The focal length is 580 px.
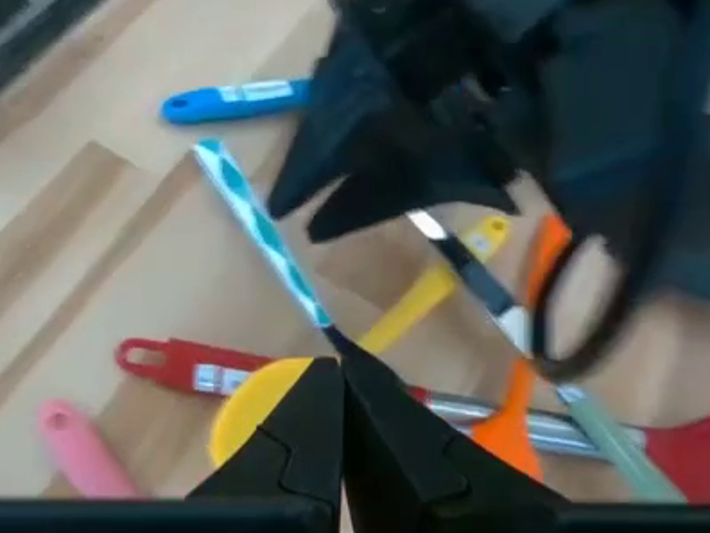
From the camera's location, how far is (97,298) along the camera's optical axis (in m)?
0.25

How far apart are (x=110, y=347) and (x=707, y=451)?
271 mm

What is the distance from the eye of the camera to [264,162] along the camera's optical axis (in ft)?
1.00

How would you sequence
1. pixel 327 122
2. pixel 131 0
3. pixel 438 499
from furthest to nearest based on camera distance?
1. pixel 131 0
2. pixel 327 122
3. pixel 438 499

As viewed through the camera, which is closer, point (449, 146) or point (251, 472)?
point (251, 472)

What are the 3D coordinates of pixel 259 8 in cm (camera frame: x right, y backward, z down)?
(-6.0, -35.5, -15.8)

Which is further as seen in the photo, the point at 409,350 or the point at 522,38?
the point at 409,350

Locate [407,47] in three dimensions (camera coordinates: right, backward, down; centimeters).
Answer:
(1.4, -16.6, -6.1)

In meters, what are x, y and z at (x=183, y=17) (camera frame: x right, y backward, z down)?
(-0.101, -0.336, -0.147)

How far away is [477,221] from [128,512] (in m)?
0.30

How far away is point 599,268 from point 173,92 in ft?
0.83

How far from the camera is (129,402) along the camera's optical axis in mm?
234

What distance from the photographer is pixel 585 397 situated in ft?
0.88

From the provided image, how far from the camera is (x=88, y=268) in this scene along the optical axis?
0.834ft

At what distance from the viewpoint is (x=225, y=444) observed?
20.5 centimetres

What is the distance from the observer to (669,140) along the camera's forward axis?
0.471 ft

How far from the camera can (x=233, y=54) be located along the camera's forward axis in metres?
0.33

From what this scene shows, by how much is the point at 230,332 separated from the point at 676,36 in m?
0.19

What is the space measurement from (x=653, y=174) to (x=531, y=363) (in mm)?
143

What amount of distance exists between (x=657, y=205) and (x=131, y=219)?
0.22 meters

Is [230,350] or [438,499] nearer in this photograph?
[438,499]

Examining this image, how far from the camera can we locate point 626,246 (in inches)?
6.52

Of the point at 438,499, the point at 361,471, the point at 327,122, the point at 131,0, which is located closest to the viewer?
the point at 438,499
